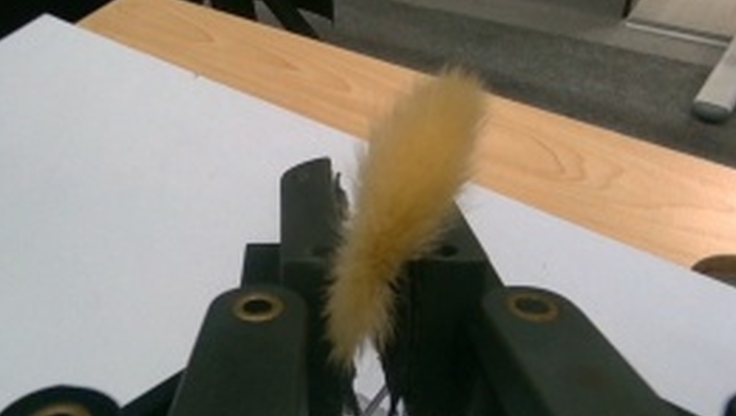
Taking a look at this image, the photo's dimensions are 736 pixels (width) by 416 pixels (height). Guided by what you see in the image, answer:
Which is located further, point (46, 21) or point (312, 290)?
point (46, 21)

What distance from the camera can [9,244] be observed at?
0.33 metres

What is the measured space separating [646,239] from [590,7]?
4.901 feet

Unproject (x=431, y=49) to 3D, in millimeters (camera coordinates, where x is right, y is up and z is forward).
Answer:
(163, 417, 1631)

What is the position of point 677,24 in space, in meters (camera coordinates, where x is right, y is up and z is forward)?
(0.770, 0.464, 1.617)

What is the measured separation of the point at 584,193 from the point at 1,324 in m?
0.32

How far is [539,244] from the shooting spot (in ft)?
1.02

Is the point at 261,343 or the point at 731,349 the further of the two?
the point at 731,349

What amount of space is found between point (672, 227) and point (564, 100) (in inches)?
46.56

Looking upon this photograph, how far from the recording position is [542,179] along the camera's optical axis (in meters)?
0.37

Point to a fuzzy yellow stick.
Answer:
[406, 208]

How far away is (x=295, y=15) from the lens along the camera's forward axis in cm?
147.0

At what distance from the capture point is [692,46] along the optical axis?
61.59 inches

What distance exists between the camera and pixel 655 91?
1461mm

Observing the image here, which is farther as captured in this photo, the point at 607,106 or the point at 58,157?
the point at 607,106

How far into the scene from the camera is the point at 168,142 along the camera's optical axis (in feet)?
1.25

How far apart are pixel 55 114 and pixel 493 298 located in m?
0.41

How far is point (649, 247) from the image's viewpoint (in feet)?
1.09
